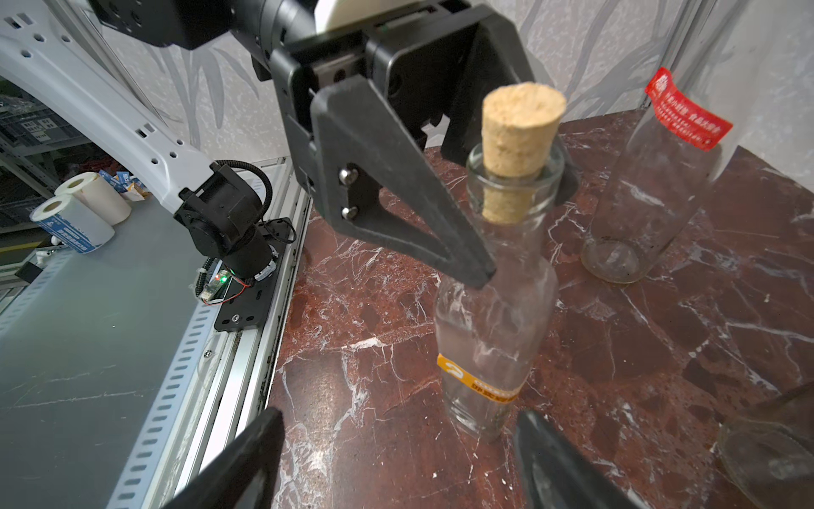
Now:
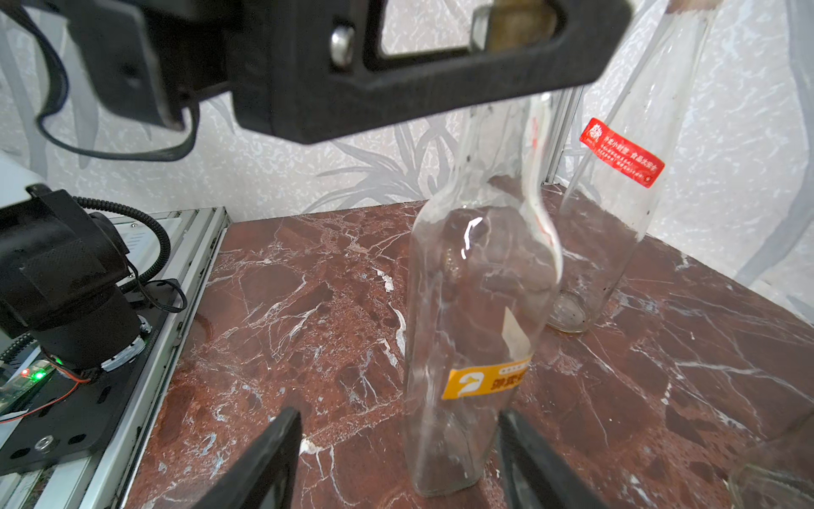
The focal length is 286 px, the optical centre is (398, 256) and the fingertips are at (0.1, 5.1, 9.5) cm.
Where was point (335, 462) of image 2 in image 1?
[393, 354]
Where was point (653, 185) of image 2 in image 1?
[715, 147]
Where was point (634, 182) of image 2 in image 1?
[690, 145]
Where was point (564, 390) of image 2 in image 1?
[589, 332]
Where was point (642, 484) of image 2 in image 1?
[633, 410]
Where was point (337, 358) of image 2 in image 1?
[399, 285]
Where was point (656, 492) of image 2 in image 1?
[643, 418]
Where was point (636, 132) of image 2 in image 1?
[701, 90]
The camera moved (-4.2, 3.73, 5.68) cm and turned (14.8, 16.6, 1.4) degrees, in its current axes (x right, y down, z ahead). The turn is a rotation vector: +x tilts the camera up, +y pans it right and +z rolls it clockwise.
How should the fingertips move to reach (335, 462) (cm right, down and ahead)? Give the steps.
Same point in image 1: (393, 354)
Lens distortion: small
With the camera's turn undone = (393, 354) rotated by (-14.8, -16.6, -1.4) degrees = (304, 457)
Shift in x = 304 - 335 = -31 px
Pixels from centre = 304 - 398 = -94 px
Depth = (focal length * move right - pixels from centre * move ahead) / shift = (286 * (-4.2) - (-94) * 5.68) / (-31) = (-1201.2 - (-533.92)) / (-31) = -667.28 / (-31) = 21.5 cm
Right of the camera: about -4.7 cm
Down from the camera: about 14.4 cm
Offset = (right, down, depth) - fingertips = (-4.7, 14.4, 21.5) - (0.1, 5.1, 9.5) = (-4.8, 9.3, 12.0) cm
Would the fingertips close on that exact spot? no
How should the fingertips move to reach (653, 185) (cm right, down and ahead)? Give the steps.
Same point in image 1: (715, 147)
Lens distortion: small
With the camera's turn undone = (715, 147) rotated by (-14.8, -16.6, -1.4) degrees = (561, 235)
Shift in x = 561 - 653 = -92 px
Pixels from centre = 561 - 398 = 163 px
Depth = (focal length * move right - pixels from centre * move ahead) / shift = (286 * (-4.2) - 163 * 5.68) / (-92) = (-1201.2 - 925.84) / (-92) = -2127.04 / (-92) = 23.1 cm
Right of the camera: about 20.7 cm
Down from the camera: about -5.4 cm
Offset = (right, down, depth) - fingertips = (20.7, -5.4, 23.1) - (0.1, 5.1, 9.5) = (20.6, -10.5, 13.6) cm
Would the fingertips close on that exact spot? no
